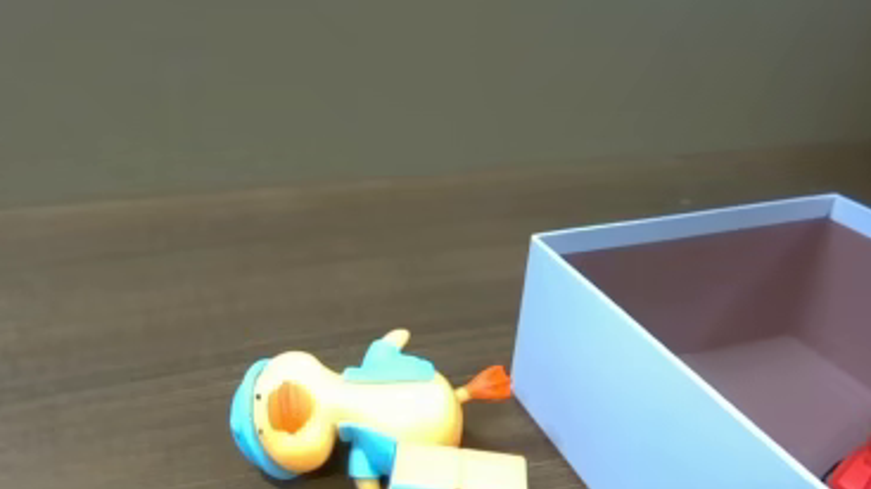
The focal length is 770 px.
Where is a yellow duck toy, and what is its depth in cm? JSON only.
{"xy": [383, 404], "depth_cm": 32.7}
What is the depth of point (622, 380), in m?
0.31
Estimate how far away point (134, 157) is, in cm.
59.8
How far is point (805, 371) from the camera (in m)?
0.43
